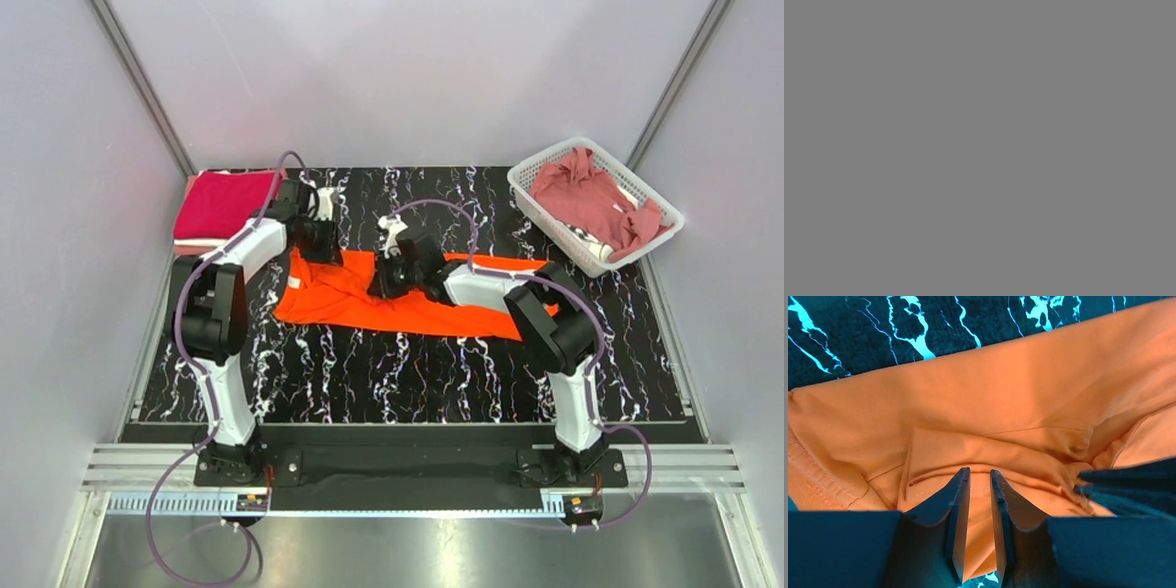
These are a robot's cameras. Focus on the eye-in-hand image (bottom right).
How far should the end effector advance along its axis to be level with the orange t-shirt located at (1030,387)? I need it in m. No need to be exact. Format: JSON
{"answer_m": 0.08}
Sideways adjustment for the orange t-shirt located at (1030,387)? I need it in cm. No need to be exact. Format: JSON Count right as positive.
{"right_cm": 4}
